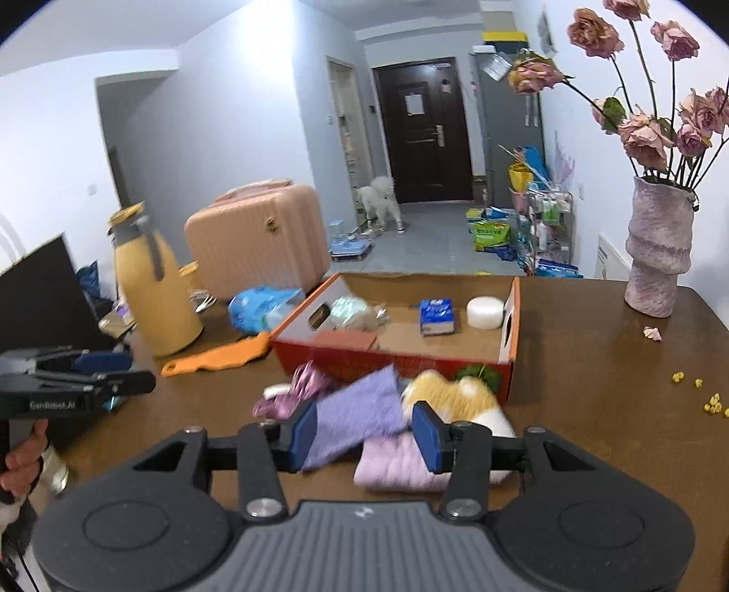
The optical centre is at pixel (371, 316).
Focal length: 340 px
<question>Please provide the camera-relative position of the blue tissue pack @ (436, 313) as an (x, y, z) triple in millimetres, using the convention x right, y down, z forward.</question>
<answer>(113, -25, 532)</answer>
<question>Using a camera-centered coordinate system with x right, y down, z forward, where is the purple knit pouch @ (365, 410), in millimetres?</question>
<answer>(0, 84, 346)</answer>
